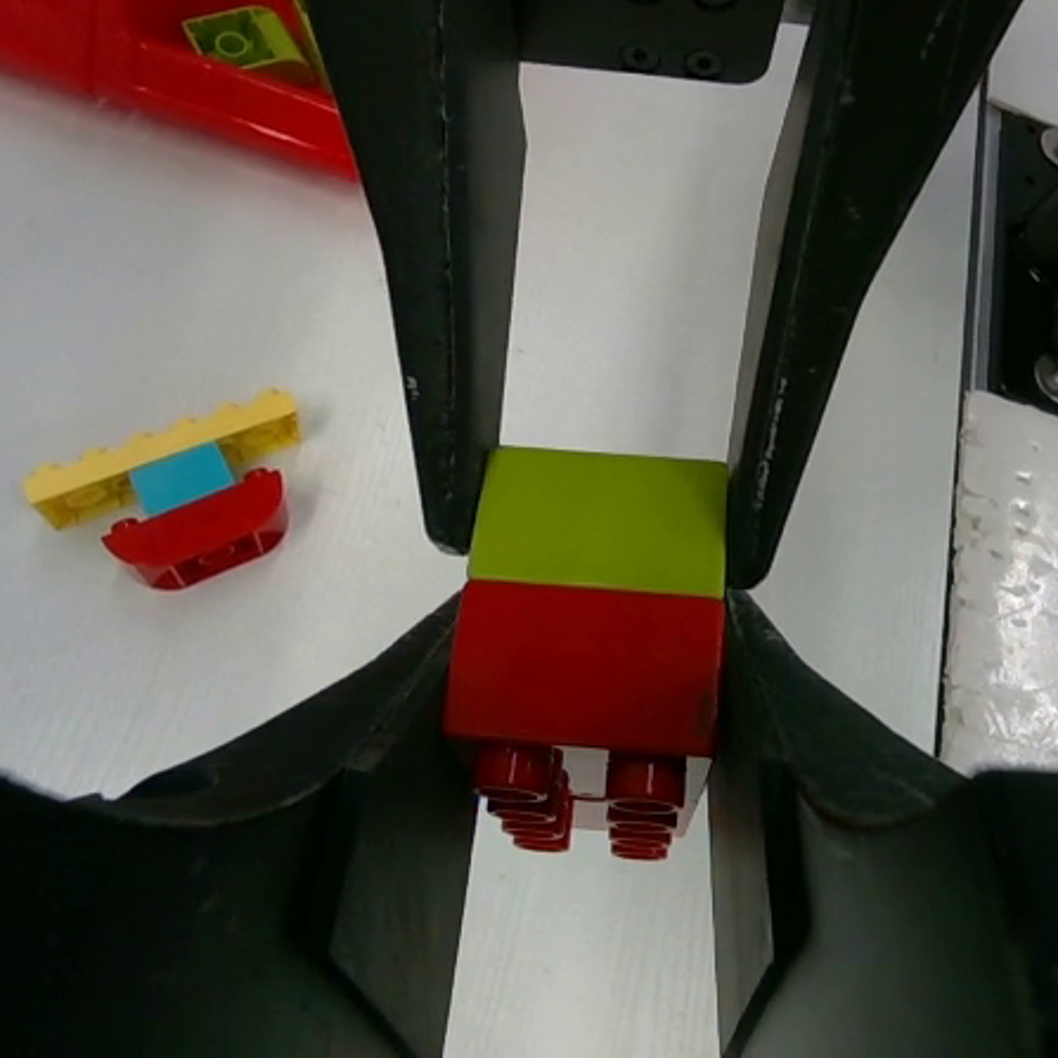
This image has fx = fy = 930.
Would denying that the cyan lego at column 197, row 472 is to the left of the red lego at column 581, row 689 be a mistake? yes
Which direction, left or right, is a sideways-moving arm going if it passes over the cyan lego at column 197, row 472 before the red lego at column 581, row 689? right
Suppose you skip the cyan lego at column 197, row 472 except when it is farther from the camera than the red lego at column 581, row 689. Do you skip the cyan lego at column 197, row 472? no
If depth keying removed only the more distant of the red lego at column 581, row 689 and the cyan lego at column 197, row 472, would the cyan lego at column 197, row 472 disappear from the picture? yes
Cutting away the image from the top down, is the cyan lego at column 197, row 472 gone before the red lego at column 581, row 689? yes
